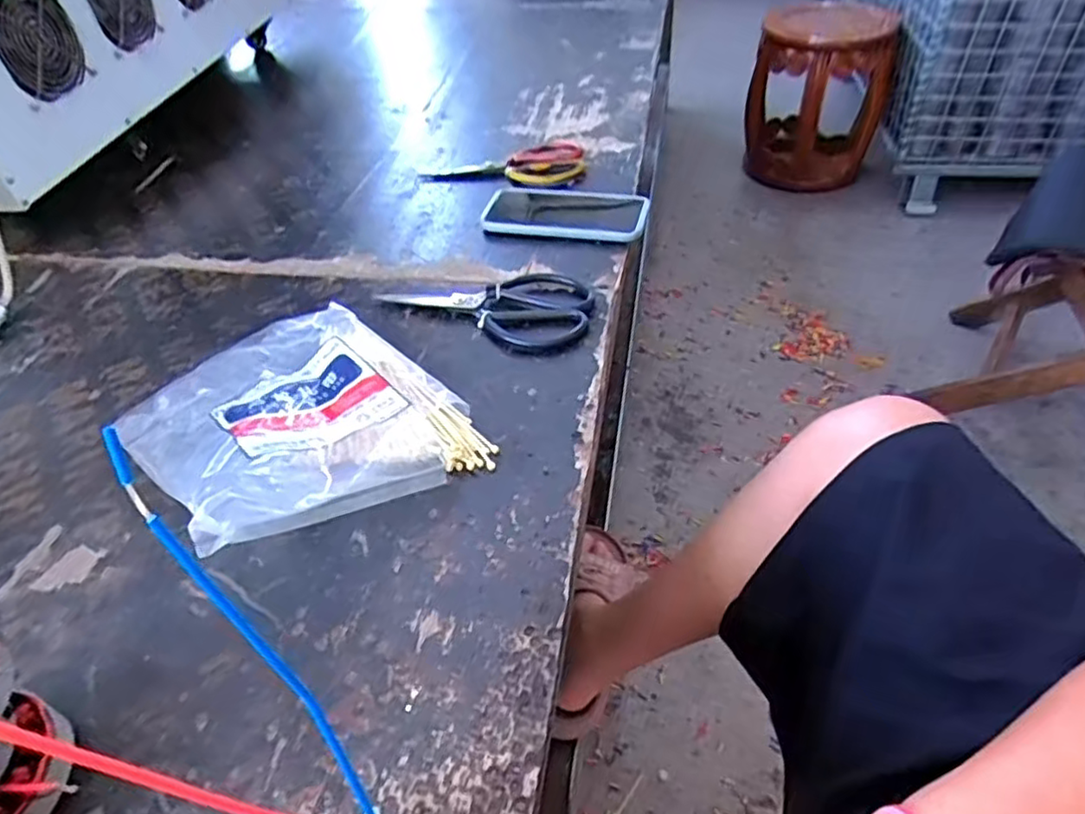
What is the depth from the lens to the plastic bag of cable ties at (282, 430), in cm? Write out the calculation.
Edge pixels: (144, 470), (441, 381)
Physical size across the line of sight ≈ 22.6 cm
Size in pixels = √((441 - 144)² + (470 - 381)²) = 310 px
Focal length ≈ 660 px
Distance from the camera = focal length × physical size / size in pixels = 660 × 22.6 / 310 = 48.1 cm
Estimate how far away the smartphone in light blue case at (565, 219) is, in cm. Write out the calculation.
Edge pixels: (483, 210), (647, 222)
Physical size across the line of sight ≈ 17.7 cm
Size in pixels = √((647 - 483)² + (222 - 210)²) = 164 px
Distance from the camera = focal length × physical size / size in pixels = 660 × 17.7 / 164 = 71.2 cm
